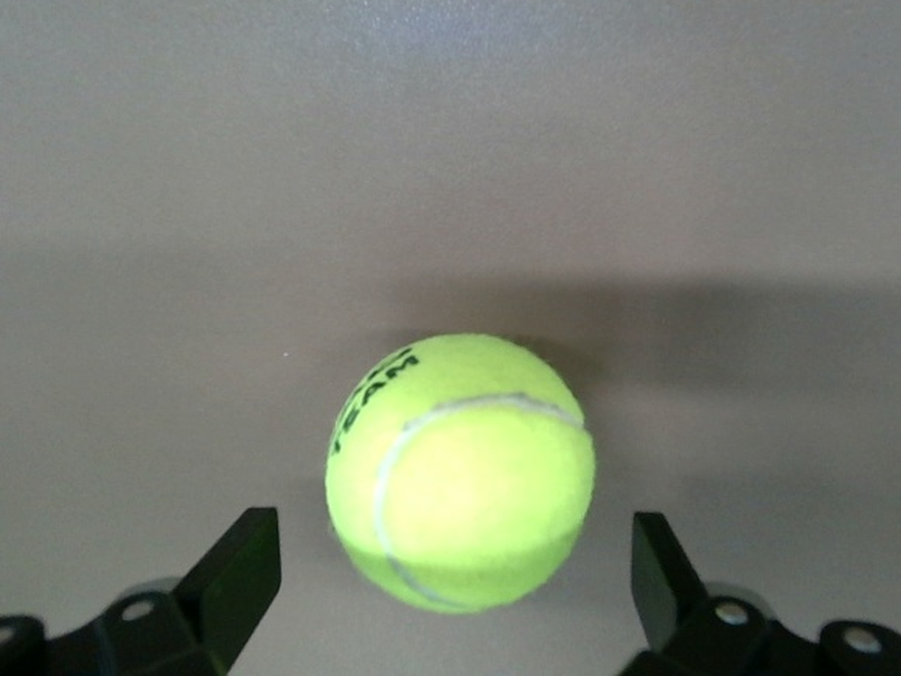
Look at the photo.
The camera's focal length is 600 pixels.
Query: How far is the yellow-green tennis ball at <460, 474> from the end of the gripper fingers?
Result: 0.052 metres
